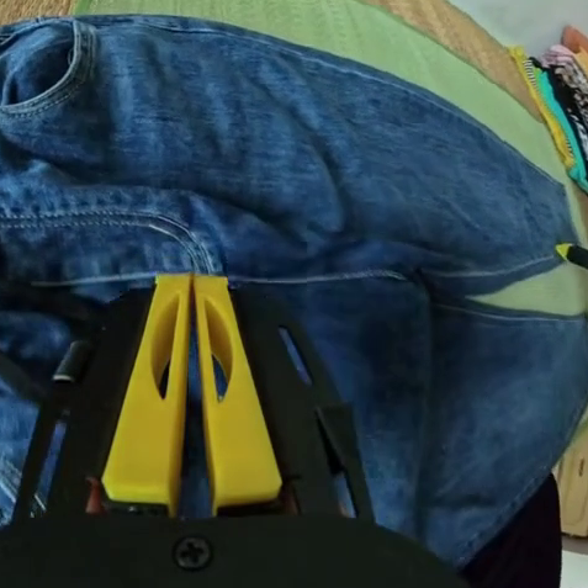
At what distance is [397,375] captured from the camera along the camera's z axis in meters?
0.238

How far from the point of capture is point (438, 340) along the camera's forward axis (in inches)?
12.31

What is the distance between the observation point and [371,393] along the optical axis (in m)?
0.226

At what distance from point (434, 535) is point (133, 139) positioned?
15.89 inches

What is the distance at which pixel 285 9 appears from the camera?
323 millimetres

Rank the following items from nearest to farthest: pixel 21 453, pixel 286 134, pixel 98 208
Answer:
pixel 21 453, pixel 98 208, pixel 286 134

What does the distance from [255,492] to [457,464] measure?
1.040ft

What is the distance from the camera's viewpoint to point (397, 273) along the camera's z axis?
26.4cm

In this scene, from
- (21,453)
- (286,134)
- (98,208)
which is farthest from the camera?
(286,134)

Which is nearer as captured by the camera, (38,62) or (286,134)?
(38,62)

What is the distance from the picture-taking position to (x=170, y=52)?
0.709 ft

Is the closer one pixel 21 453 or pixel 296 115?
pixel 21 453

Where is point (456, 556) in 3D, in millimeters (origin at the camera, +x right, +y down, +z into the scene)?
(184, 256, 279)

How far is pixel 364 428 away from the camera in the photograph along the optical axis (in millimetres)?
220

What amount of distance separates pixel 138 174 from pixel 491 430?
1.344 ft

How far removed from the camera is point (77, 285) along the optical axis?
0.161m

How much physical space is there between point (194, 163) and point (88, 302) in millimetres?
115

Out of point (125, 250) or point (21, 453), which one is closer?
point (21, 453)

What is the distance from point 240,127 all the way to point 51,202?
14.9 cm

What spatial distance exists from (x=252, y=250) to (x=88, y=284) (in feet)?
0.336

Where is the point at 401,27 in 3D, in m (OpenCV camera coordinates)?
(0.193, -0.400, 0.443)

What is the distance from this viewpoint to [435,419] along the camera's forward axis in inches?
11.57

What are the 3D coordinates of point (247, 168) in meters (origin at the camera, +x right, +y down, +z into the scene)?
(-0.030, -0.088, 0.233)
